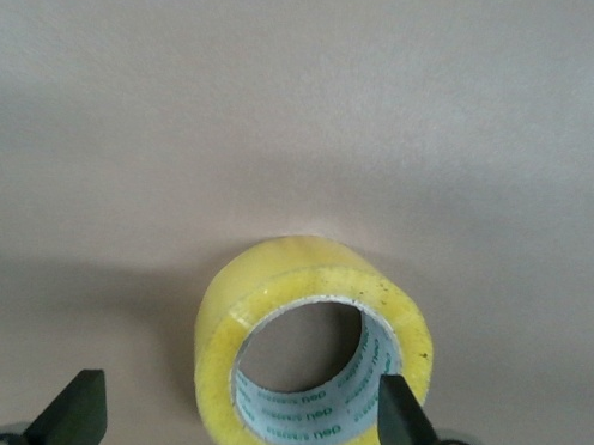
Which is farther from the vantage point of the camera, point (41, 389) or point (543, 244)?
point (543, 244)

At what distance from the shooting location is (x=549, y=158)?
10.27 inches

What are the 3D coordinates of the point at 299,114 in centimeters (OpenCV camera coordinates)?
(0.1, -5.3, 22.8)

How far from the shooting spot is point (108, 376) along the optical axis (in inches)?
9.30

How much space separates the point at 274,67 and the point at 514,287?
7.26 inches

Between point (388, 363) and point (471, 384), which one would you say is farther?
point (471, 384)

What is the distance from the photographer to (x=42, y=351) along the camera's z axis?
0.226 metres

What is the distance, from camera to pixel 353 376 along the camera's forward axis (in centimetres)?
25.1

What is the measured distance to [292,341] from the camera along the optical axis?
0.832ft

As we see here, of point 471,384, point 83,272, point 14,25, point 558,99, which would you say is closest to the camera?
point 14,25

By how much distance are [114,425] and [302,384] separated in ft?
0.342

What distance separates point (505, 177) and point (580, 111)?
0.053 meters

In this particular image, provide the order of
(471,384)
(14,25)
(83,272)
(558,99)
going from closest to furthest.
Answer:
(14,25), (83,272), (558,99), (471,384)

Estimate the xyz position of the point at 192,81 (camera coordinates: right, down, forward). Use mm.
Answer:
(-49, -66, 214)

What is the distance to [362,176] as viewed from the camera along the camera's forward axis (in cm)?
24.1

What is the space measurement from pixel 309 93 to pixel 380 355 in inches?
5.25

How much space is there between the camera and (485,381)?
0.936 feet

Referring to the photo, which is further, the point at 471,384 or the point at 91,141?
the point at 471,384

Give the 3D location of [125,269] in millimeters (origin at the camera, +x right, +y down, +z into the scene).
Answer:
(-86, 24, 226)

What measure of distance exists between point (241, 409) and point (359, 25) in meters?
0.188

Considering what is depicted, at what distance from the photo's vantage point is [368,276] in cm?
19.6

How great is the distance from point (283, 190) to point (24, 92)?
127mm

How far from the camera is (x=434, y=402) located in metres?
0.281
